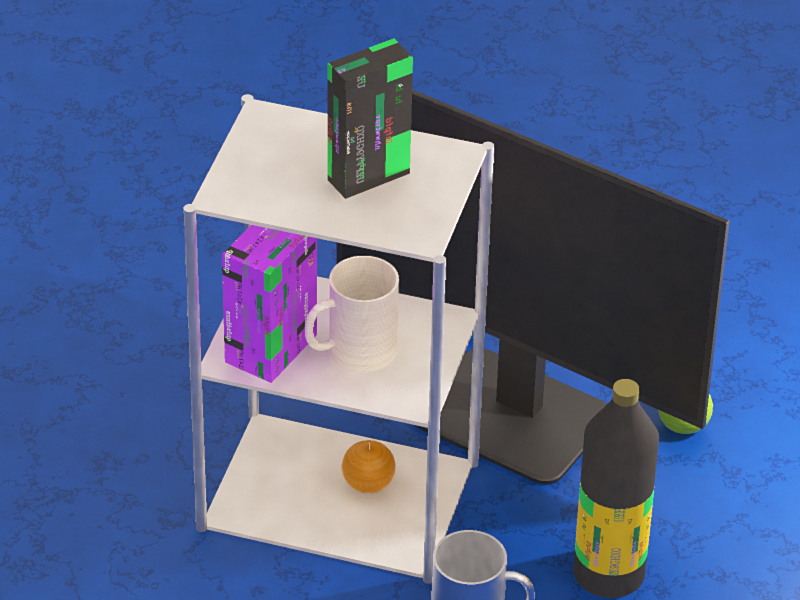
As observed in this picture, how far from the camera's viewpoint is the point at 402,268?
3927 mm

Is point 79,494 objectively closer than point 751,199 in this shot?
Yes

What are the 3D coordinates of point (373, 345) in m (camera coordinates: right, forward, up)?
(-0.031, 3.632, -0.053)

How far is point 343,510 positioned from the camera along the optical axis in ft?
12.624

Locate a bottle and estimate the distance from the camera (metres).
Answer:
(616, 496), 3.637 metres

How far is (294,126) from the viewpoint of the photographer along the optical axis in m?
3.589

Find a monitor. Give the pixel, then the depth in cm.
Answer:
[569,295], 378.2 cm

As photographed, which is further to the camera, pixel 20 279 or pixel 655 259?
pixel 20 279

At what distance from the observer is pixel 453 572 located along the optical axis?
3.729m

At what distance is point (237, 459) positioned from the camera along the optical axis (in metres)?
3.910

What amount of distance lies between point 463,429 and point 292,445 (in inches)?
8.63

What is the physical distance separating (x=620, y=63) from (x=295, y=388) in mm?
1098

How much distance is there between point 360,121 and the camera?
3.431 m

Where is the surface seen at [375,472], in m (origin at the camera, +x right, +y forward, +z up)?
(-0.030, 3.830, -0.213)

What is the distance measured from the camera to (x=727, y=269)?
13.789 ft

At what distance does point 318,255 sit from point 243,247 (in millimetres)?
653

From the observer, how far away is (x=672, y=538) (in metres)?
3.831

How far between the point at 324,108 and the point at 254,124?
0.859 meters

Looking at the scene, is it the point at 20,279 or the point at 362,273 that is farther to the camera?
the point at 20,279
